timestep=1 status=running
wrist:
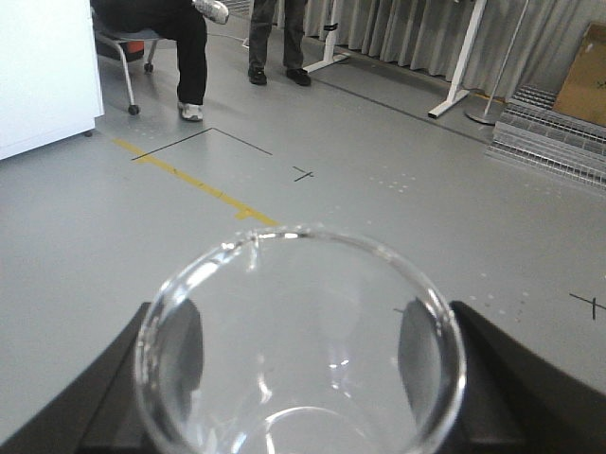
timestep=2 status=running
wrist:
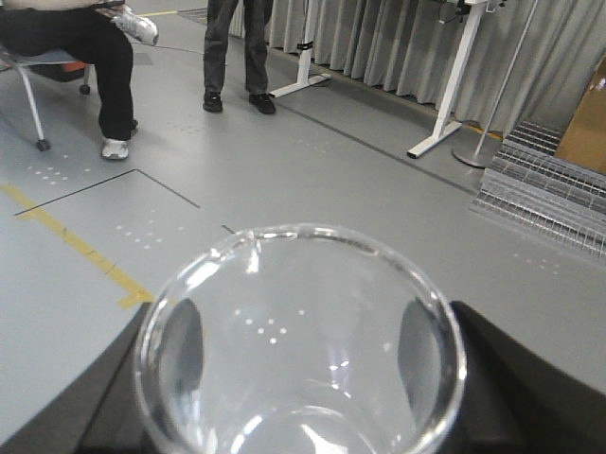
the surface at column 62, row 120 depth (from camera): 2.47 meters
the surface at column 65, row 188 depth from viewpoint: 1.98 meters
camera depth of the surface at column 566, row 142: 2.34 meters
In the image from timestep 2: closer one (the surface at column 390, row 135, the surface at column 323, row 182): the surface at column 323, row 182
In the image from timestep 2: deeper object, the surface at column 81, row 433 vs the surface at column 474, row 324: the surface at column 474, row 324
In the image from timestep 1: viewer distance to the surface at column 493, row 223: 2.18 meters
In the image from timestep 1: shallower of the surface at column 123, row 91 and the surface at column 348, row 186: the surface at column 348, row 186
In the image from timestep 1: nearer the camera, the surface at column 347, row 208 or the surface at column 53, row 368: the surface at column 53, row 368
